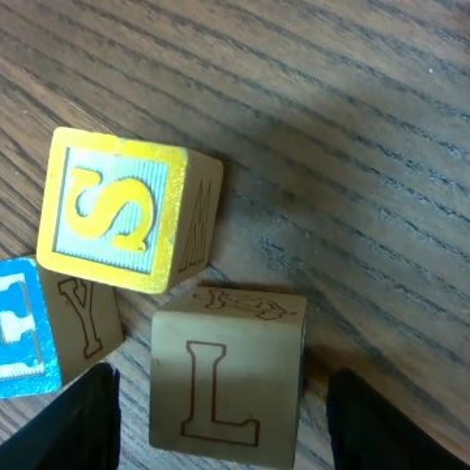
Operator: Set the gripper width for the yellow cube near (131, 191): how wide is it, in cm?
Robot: 3.9 cm
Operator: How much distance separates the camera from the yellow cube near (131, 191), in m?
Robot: 0.085 m
